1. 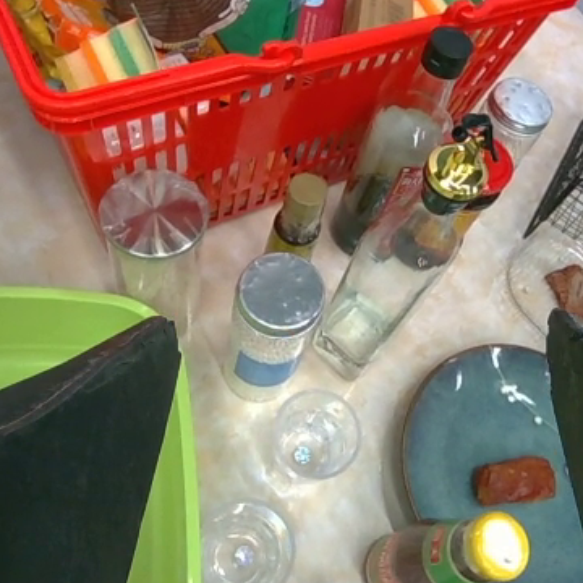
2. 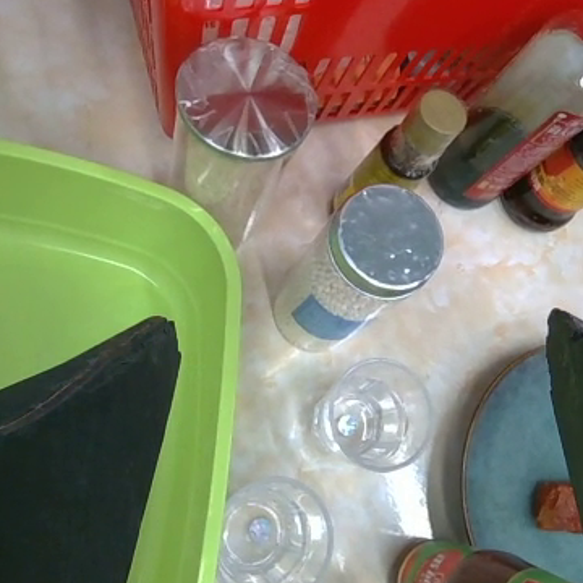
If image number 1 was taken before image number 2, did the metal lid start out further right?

no

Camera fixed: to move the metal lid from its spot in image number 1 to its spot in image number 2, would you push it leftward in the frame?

no

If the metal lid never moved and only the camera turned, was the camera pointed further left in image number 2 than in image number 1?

yes

